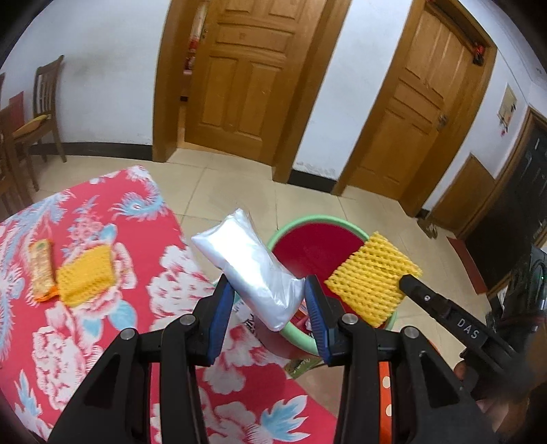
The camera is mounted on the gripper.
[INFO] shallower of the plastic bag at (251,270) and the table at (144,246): the plastic bag
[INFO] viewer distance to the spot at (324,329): 0.075 m
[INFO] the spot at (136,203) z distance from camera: 0.281 m
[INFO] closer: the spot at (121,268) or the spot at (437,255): the spot at (121,268)
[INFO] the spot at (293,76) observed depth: 1.103 m
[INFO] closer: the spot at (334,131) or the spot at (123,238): the spot at (123,238)
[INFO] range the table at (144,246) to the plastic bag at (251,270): 0.199 m
